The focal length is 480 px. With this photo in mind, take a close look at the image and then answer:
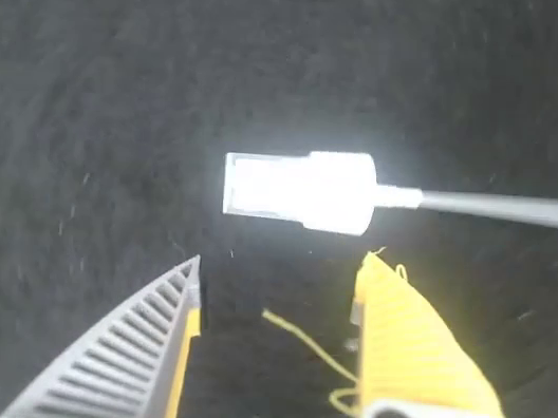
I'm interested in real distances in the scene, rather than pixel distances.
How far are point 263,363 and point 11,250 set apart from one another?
95mm

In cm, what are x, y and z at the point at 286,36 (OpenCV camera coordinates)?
(0.2, -4.9, 13.6)

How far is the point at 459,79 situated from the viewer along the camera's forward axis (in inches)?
5.77

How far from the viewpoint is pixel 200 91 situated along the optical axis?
13.8cm

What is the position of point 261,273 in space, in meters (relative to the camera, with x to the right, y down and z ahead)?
(-0.006, 0.022, 0.164)

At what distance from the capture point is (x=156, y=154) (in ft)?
0.473

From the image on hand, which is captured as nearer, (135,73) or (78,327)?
(135,73)

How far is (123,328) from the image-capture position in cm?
10.0

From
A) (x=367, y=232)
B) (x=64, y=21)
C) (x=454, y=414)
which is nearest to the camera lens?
(x=454, y=414)

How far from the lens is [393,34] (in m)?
0.139

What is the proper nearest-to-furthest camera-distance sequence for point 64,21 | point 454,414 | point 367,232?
point 454,414, point 64,21, point 367,232

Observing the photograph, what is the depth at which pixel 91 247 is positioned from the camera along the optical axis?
0.153 m

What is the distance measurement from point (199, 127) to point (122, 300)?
6.5cm

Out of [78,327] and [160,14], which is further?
[78,327]

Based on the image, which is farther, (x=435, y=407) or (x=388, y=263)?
(x=388, y=263)

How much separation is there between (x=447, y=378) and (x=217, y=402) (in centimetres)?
11.6

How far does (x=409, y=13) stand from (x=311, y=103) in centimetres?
3.7

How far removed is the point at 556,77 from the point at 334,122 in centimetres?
6.9

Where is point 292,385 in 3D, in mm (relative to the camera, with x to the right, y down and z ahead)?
(5, 67, 183)

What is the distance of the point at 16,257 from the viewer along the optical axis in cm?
15.2

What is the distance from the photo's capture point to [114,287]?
0.523ft

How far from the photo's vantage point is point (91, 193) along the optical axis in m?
0.147

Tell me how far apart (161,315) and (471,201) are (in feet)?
0.352
